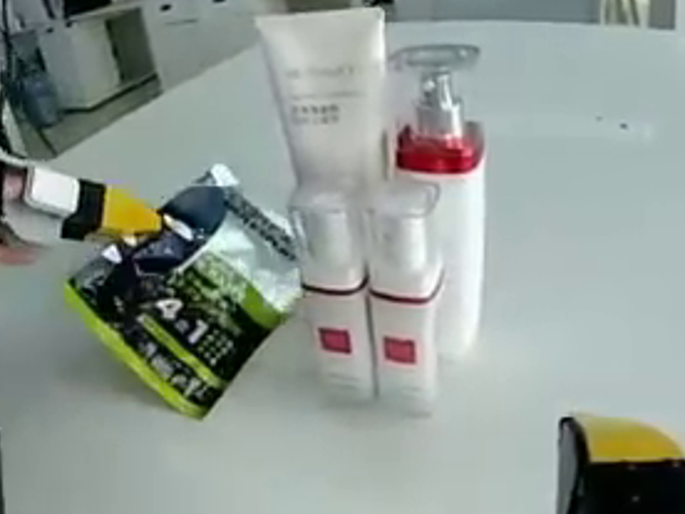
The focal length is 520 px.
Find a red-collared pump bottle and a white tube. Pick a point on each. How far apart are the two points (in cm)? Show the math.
Red-collared pump bottle: at (440, 147), depth ≈ 21.4 cm
White tube: at (323, 55), depth ≈ 22.7 cm
Offset across the image ≈ 6.4 cm
Depth offset = 22.7 − 21.4 = 1.3 cm
Straight-line distance = √(offset across the image² + depth offset²) = √(6.4² + 1.3²) = 6.5 cm
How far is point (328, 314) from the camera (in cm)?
22.5
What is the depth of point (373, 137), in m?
0.235
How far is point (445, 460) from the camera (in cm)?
21.3
